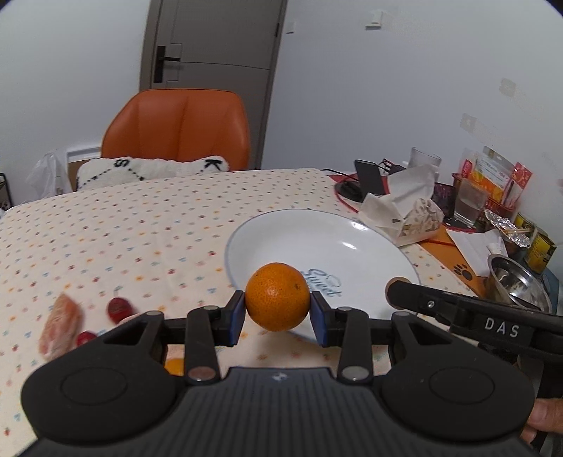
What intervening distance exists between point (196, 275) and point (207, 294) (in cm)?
3.0

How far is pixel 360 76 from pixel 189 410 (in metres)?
1.267

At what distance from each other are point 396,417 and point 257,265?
240 millimetres

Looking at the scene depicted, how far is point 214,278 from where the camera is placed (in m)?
0.268

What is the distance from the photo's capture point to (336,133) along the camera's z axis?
1.196 meters

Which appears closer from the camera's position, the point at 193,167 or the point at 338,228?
the point at 338,228

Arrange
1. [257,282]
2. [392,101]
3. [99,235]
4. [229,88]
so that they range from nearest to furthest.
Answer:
[257,282]
[99,235]
[392,101]
[229,88]

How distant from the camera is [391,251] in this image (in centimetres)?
30.1

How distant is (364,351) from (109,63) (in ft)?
5.668

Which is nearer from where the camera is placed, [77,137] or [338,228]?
[338,228]

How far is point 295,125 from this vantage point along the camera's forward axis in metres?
1.476

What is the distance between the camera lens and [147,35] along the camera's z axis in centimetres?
103.2

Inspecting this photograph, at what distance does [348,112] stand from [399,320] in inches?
47.82

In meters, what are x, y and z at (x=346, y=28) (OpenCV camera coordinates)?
(0.329, -1.014, 0.956)

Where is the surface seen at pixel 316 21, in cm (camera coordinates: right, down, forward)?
(20.8, -121.6, 111.1)

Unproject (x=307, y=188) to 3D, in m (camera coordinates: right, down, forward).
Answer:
(0.055, -0.093, 0.512)

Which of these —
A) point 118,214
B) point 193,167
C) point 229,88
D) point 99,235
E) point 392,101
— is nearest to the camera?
point 99,235

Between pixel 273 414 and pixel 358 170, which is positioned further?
pixel 358 170

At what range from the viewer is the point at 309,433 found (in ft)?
0.132

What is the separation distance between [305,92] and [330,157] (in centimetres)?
43.5

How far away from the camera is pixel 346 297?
26.6 cm

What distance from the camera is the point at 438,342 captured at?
7.2cm

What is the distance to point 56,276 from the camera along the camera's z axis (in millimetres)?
214
